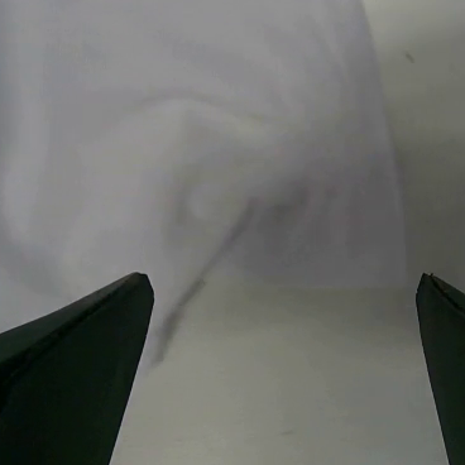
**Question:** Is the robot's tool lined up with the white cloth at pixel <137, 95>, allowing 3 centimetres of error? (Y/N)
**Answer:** N.

